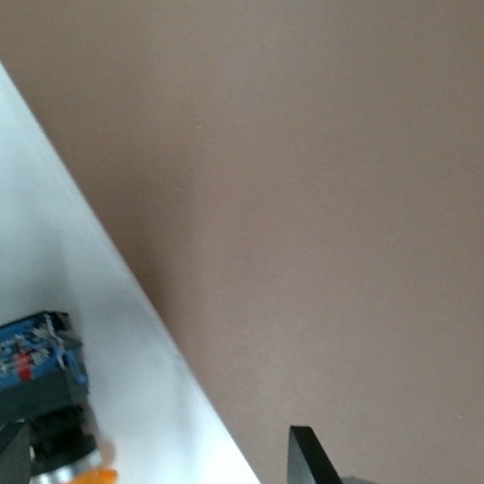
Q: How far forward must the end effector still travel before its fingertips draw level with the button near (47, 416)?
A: 1.8 cm
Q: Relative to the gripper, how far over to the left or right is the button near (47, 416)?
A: 4.9 cm left
